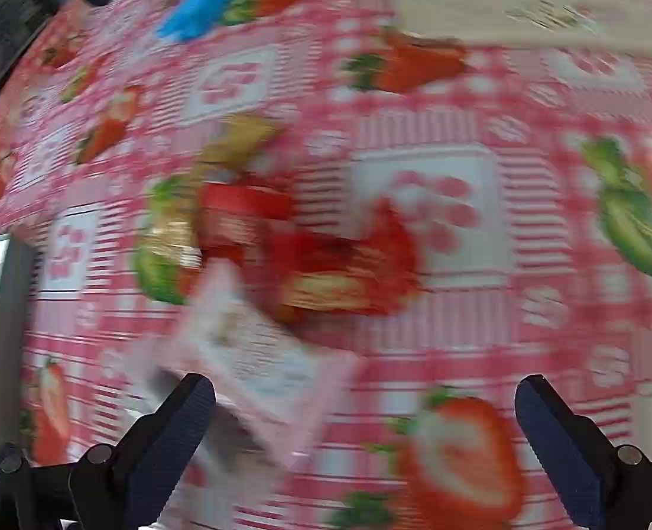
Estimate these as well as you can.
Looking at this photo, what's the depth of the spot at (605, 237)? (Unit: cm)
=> 13.0 centimeters
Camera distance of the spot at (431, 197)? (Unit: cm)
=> 16.0 centimeters
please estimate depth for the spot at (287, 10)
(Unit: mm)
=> 252 millimeters
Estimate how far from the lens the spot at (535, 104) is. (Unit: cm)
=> 16.2 centimeters
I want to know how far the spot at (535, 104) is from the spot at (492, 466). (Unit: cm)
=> 18.1 centimeters
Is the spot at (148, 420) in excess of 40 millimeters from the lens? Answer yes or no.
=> yes
